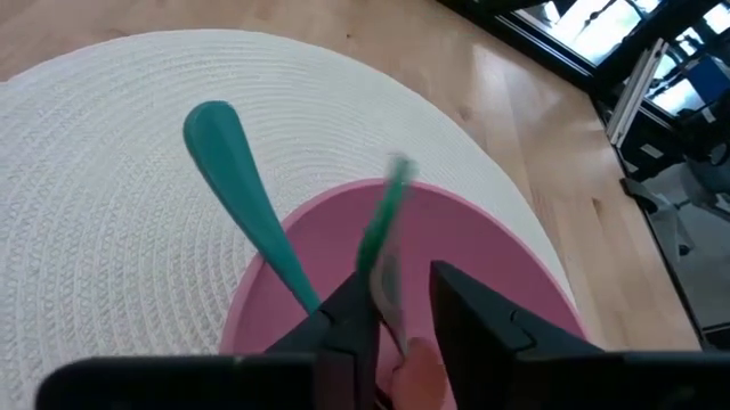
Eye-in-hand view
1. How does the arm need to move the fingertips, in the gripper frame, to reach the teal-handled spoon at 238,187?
Left 4.3 cm, up 2.8 cm, back 0.6 cm
